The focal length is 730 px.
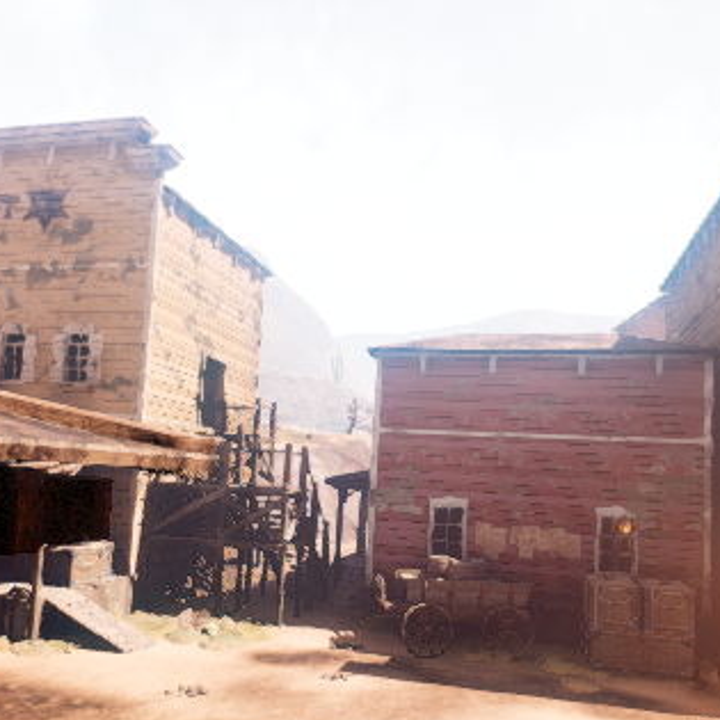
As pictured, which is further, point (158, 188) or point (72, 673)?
point (158, 188)

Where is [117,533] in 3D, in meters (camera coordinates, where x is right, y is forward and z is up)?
(-6.21, 18.11, -4.49)

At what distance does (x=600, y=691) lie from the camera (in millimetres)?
13414

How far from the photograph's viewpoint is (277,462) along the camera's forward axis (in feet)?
146

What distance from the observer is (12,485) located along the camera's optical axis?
2064mm

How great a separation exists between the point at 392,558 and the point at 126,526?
6.81 m

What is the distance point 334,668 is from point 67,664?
5.05m

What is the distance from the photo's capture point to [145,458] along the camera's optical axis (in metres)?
2.22

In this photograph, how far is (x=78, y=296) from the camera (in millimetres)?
19514

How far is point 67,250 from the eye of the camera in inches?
782

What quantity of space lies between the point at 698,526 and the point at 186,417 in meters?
13.7

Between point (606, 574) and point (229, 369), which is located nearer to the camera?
point (606, 574)

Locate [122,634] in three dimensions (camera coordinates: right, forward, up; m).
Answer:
(-4.94, 14.52, -5.71)

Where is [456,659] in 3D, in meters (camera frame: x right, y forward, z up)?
(2.01, 15.19, -6.43)

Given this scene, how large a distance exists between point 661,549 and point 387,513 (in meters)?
6.58

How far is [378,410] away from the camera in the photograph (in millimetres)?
19199

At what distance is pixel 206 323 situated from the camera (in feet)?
73.2

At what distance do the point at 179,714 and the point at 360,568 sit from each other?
12.2 meters

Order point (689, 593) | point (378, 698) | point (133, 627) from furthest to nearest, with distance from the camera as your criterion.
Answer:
point (133, 627)
point (689, 593)
point (378, 698)

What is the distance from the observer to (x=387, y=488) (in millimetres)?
18810

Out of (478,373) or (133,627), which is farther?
(478,373)

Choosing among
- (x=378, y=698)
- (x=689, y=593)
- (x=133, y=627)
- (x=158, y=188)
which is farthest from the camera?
(x=158, y=188)

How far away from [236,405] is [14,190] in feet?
30.4
